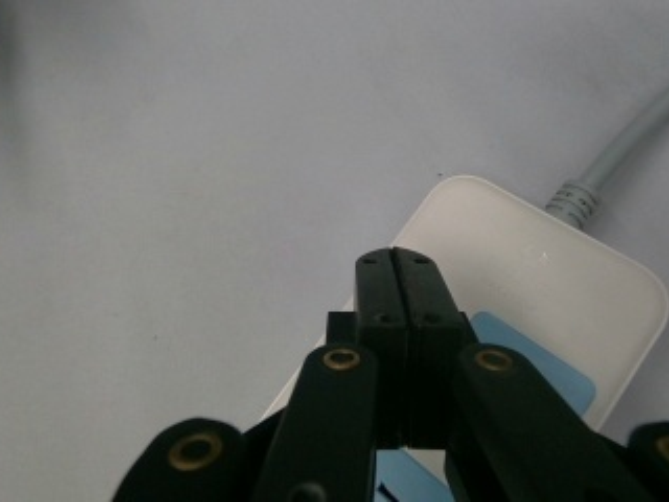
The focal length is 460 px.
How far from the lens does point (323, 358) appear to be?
0.07 metres

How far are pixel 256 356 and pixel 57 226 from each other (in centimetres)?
12.1

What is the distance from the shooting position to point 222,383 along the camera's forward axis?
166mm

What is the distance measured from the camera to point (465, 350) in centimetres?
6.9

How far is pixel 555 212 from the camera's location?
134mm

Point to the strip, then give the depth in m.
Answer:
[548, 283], 0.119 m

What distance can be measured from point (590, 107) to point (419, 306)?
0.13 metres

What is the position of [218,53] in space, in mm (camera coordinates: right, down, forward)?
(-55, -95, 218)

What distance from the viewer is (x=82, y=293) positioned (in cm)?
19.6

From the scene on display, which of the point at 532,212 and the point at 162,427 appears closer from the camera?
the point at 532,212

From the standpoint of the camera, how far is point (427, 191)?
0.546ft

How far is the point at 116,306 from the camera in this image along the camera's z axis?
0.621 feet

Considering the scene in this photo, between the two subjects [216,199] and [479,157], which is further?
[216,199]

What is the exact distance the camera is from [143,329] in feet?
0.60

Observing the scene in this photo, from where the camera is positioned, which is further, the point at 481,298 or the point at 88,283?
the point at 88,283

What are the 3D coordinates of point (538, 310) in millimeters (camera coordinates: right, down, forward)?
(54, 16, 118)

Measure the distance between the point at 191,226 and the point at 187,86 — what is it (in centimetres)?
7.4

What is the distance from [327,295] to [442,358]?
0.313ft
